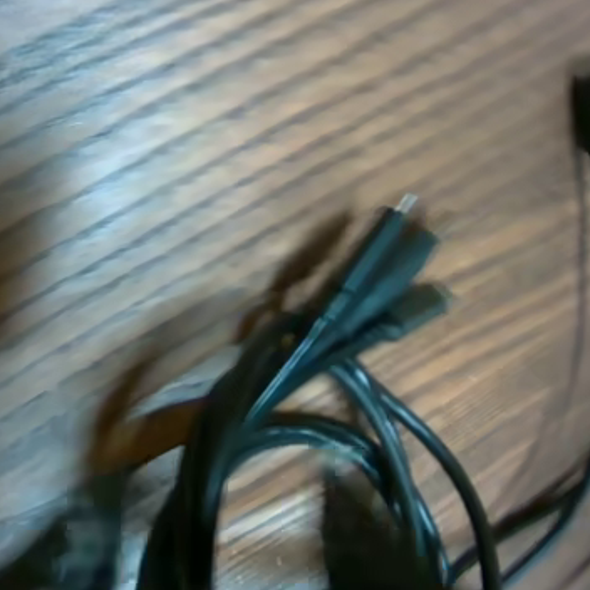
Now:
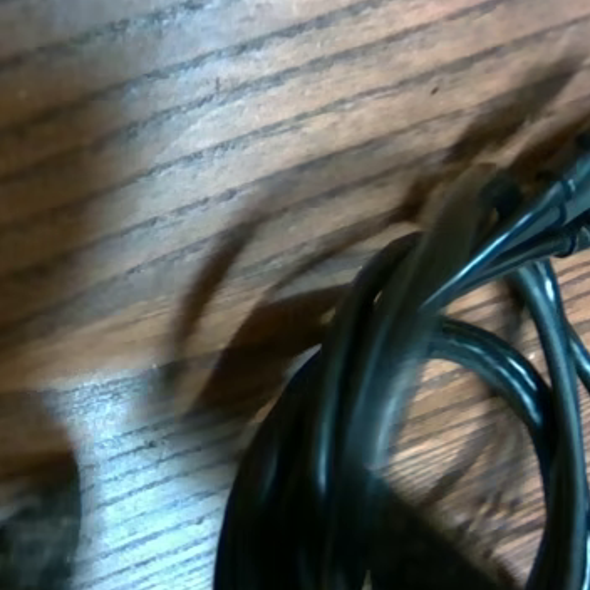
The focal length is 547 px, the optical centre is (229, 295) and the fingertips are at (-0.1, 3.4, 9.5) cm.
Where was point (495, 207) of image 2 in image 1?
[292, 334]
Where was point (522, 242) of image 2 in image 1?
[314, 357]
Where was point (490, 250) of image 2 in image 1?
[284, 373]
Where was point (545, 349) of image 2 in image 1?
[371, 422]
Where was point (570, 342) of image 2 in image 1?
[397, 411]
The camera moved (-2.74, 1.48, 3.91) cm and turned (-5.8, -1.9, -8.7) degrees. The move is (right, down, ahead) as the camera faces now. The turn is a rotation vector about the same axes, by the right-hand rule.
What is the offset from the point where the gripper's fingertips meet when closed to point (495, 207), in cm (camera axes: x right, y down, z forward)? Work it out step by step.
Same point in image 1: (292, 334)
Lens distortion: small
Corrected for the turn = (292, 334) rotated by (5.8, 1.9, 8.7) degrees = (308, 289)
Parallax in x = 308 - 495 = -187 px
Pixels from centre = 308 - 229 = 79 px
Depth = (focal length * move right - pixels from centre * move ahead) / parallax = (547 * (-2.74) - 79 * 3.91) / (-187) = (-1498.78 - 308.89) / (-187) = -1807.67 / (-187) = 9.7 cm
Right of the camera = (x - centre x) * depth / focal length = (495 - 229) * 9.7 / 547 = 4.7 cm
Down from the camera = (y - centre y) * depth / focal length = (207 - 295) * 9.7 / 547 = -1.6 cm
Offset = (right, down, depth) - fingertips = (4.7, -1.6, 9.7) - (-0.1, 3.4, 9.5) = (4.8, -5.0, 0.2) cm
Between the fingers? no
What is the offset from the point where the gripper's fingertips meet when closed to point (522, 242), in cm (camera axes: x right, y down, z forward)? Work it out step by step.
Same point in image 1: (314, 357)
Lens distortion: small
Corrected for the turn = (314, 357) rotated by (5.8, 1.9, 8.7) degrees = (326, 315)
Parallax in x = 326 - 522 = -196 px
Pixels from centre = 326 - 229 = 97 px
Depth = (focal length * move right - pixels from centre * move ahead) / parallax = (547 * (-2.74) - 97 * 3.91) / (-196) = (-1498.78 - 379.27) / (-196) = -1878.05 / (-196) = 9.6 cm
Right of the camera = (x - centre x) * depth / focal length = (522 - 229) * 9.6 / 547 = 5.1 cm
Down from the camera = (y - centre y) * depth / focal length = (242 - 295) * 9.6 / 547 = -0.9 cm
Offset = (right, down, depth) - fingertips = (5.1, -0.9, 9.6) - (-0.1, 3.4, 9.5) = (5.2, -4.3, 0.1) cm
Between the fingers? no
